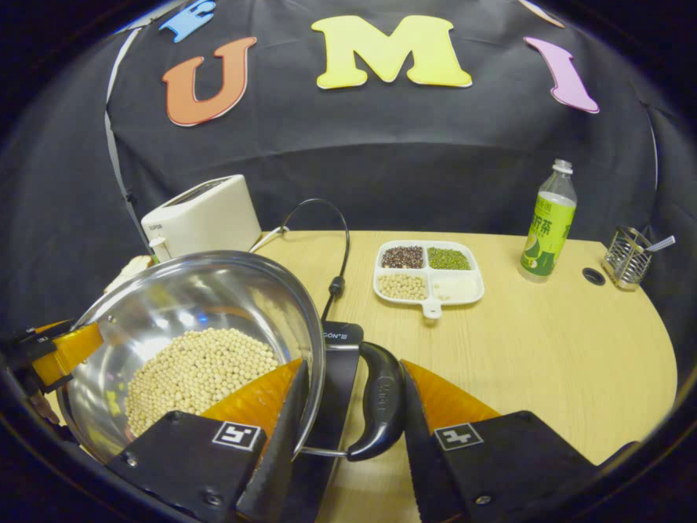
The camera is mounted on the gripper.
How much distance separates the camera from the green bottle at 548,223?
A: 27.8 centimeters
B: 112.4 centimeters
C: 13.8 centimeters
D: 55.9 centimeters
A
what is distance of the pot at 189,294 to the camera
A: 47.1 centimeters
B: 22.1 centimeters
B
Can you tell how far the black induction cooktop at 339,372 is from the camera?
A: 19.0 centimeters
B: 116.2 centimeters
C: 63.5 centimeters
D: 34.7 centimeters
A
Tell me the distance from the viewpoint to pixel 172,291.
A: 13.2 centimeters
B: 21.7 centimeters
B
